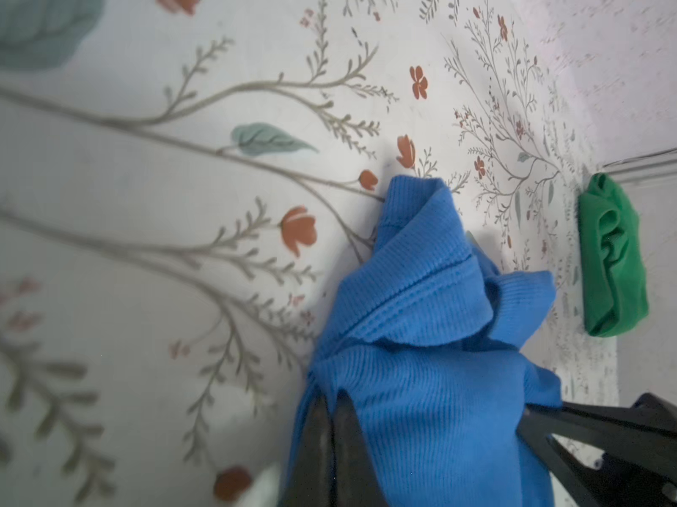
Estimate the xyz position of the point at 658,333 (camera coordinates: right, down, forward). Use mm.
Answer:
(574, 135, 516)

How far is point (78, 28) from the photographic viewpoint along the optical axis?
0.06 meters

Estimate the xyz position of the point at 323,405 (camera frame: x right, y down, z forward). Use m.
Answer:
(-0.004, 0.039, 0.079)

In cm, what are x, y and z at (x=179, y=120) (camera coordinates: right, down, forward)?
(-4.2, -3.2, 7.3)

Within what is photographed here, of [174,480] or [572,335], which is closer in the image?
[174,480]

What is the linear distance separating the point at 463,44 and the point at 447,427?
0.632 feet

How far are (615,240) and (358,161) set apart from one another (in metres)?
0.39

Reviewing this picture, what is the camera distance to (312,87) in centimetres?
9.9

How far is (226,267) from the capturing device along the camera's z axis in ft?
0.26

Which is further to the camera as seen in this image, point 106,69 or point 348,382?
point 348,382

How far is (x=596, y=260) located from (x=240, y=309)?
1.368 feet

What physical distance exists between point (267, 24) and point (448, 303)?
0.354 feet

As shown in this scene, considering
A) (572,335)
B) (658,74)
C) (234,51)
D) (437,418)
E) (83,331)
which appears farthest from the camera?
(658,74)

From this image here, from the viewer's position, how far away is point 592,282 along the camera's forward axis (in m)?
0.34

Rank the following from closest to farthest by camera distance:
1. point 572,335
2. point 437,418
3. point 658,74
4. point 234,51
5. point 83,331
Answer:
point 83,331
point 234,51
point 437,418
point 572,335
point 658,74

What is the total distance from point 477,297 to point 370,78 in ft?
0.31

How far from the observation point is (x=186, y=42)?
0.07 m

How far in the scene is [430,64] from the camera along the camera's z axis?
5.81 inches

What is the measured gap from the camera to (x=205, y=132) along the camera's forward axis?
0.253ft

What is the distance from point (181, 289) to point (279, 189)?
3.9 cm

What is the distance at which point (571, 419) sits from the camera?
0.15m

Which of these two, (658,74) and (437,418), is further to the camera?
(658,74)

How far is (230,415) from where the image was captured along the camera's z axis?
78 mm
